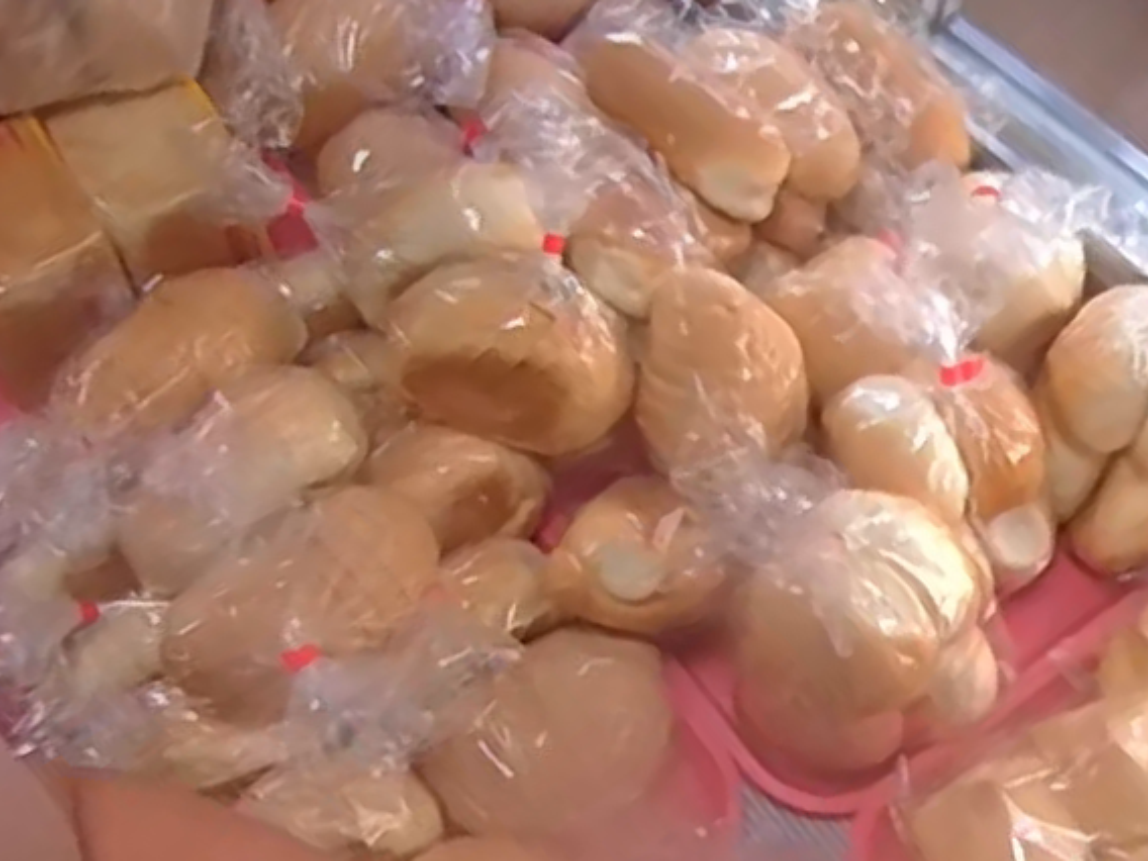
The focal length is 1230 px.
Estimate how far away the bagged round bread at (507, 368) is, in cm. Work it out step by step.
Endpoints: (390, 357), (632, 358)
Real span ≈ 12.1 cm
Apparent span = sqrt((632 - 390)^2 + (358 - 357)^2) = 242 px
Distance = focal length * real span / apparent span = 1230 * 12.1 / 242 = 61.5 cm
